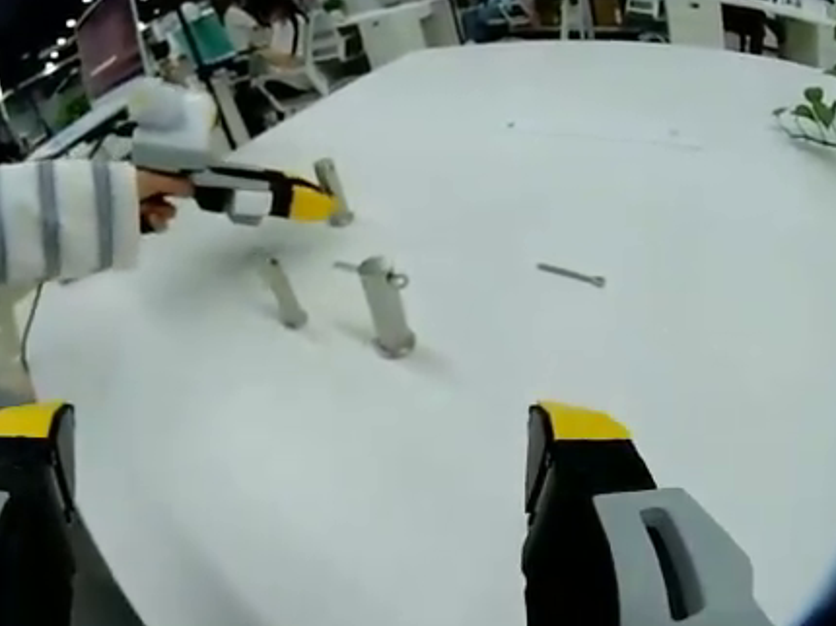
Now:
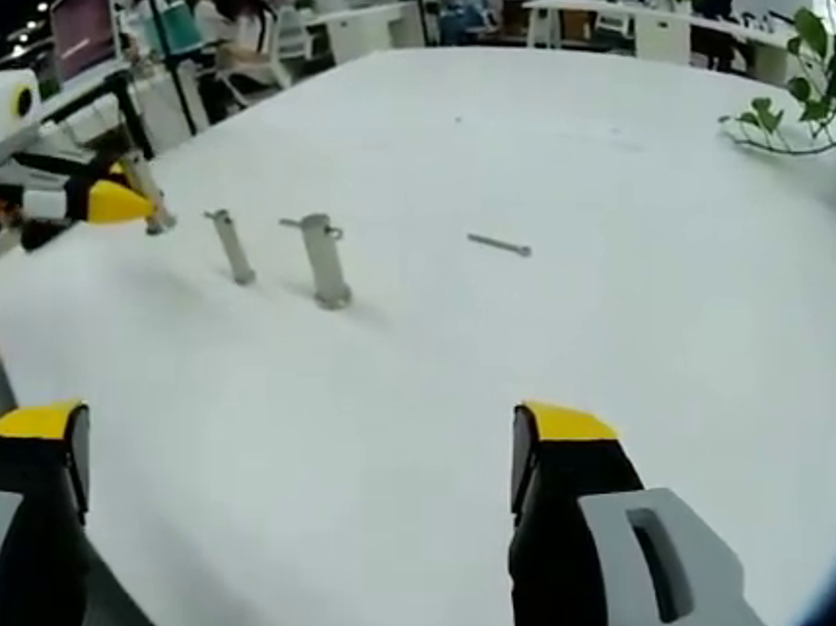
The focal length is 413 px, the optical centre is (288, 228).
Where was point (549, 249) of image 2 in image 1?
[619, 275]
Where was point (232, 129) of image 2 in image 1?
[272, 144]
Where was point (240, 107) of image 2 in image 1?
[277, 116]
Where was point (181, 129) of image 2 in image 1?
[220, 143]
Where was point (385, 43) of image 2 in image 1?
[419, 42]
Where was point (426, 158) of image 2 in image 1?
[481, 173]
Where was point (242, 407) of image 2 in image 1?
[300, 470]
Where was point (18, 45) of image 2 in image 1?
[50, 62]
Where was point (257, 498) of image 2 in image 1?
[318, 570]
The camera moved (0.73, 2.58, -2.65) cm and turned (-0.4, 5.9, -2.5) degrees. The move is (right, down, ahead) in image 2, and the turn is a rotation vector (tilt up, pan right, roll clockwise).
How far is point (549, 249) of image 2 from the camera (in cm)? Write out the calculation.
In image 1: (619, 275)
Lens distortion: too large to triangulate
Depth by eye: about 26.2 cm
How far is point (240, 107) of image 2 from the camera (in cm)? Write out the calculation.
In image 1: (277, 116)
Lens distortion: small
Without the rotation = (277, 116) rotated by (0.4, -5.9, 2.5) degrees = (239, 111)
Shift in y = 111 - 107 = 4 px, too small to triangulate
Depth by eye: about 248.8 cm
